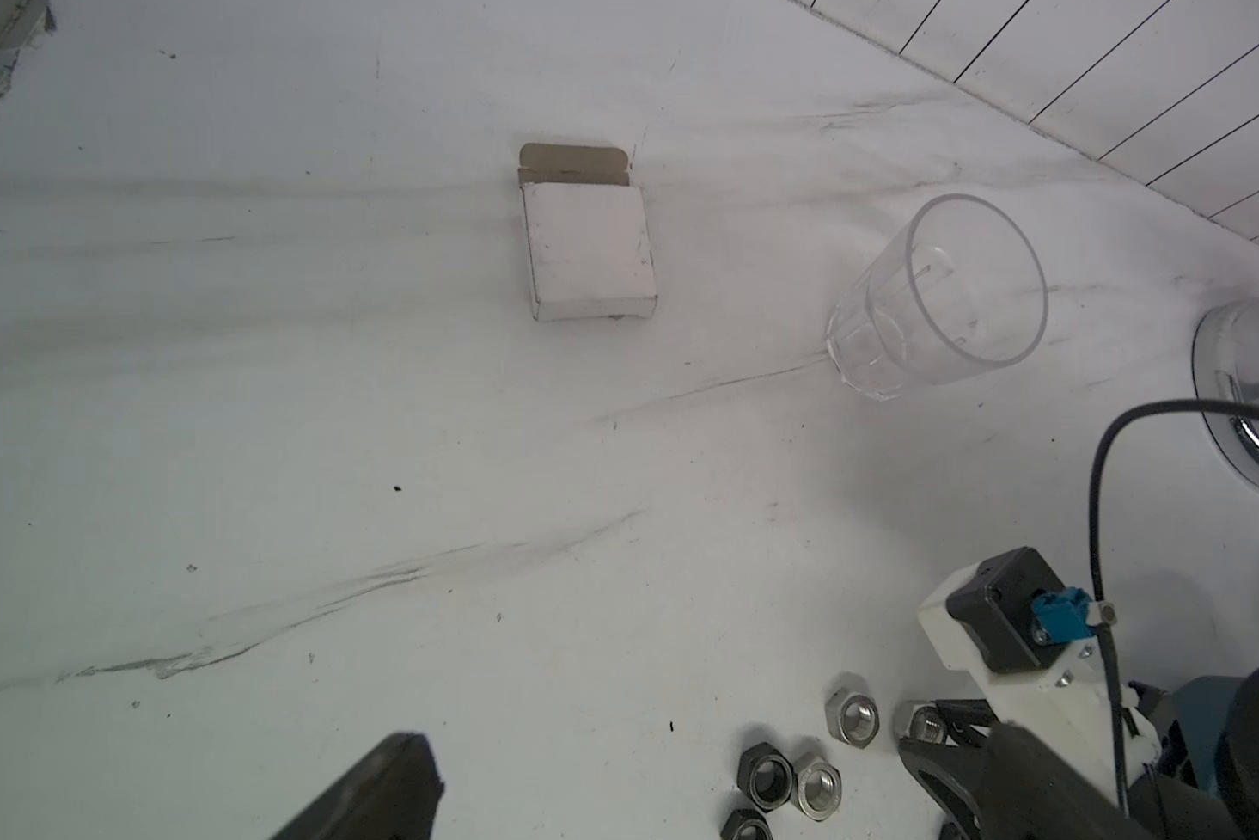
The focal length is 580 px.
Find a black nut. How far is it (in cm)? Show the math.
Pixel: (762, 768)
Edges: (742, 753), (788, 799)
Size in the image = sqrt((788 - 742)**2 + (799 - 753)**2) = 65 px
Actual size ~ 3.0 cm
Distance from the camera = focal length * actual size / size in the image = 580 * 3.0 / 65 = 26.8 cm
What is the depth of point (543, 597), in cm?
26.6
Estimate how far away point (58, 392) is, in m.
0.226
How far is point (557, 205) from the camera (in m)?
0.288
